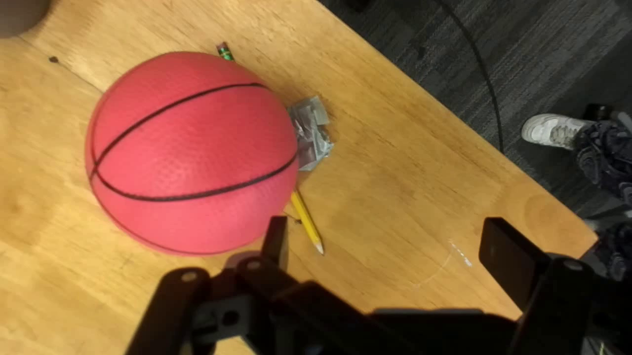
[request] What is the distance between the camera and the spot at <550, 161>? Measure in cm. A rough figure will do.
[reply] Around 126 centimetres
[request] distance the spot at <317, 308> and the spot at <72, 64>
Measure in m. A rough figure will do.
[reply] Around 0.27 metres
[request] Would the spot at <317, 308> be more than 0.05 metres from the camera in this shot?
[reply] Yep
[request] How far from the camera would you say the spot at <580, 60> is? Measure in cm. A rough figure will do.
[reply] Around 117 centimetres
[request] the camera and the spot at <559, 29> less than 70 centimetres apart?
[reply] Nope
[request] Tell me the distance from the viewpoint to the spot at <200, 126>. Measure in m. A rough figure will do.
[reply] Around 0.17 metres
